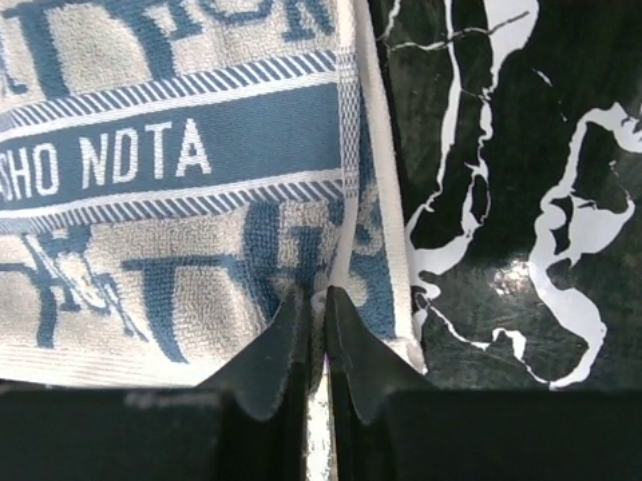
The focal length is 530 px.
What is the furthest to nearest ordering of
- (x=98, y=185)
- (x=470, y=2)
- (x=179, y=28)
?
(x=98, y=185)
(x=179, y=28)
(x=470, y=2)

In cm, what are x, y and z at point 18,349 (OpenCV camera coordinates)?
(-11.7, 4.2, 20.3)

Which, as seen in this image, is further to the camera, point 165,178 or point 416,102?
point 165,178

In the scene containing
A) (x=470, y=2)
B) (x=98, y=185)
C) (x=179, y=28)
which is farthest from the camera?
(x=98, y=185)

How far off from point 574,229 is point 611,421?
12.5 cm

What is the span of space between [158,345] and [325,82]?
101 mm

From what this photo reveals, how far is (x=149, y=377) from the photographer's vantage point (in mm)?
181

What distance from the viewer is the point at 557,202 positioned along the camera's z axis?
0.475 feet

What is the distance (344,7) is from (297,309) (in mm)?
80

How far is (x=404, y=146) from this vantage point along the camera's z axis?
0.154m

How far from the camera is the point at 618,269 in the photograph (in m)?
0.146

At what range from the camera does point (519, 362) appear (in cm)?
16.9

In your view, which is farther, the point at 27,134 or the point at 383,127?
the point at 27,134

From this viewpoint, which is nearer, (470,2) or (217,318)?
(470,2)

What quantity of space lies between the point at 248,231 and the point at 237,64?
4.9cm

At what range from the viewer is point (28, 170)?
0.632 ft

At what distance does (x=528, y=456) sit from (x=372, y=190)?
129mm

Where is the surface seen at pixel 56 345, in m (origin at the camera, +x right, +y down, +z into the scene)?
(-0.098, 0.039, 0.195)

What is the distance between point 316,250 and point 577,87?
82 millimetres

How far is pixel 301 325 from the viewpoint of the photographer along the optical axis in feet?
0.394

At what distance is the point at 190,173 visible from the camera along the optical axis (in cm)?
16.6

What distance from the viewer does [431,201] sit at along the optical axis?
0.517 ft

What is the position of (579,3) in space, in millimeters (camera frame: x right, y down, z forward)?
(63, -58, 124)
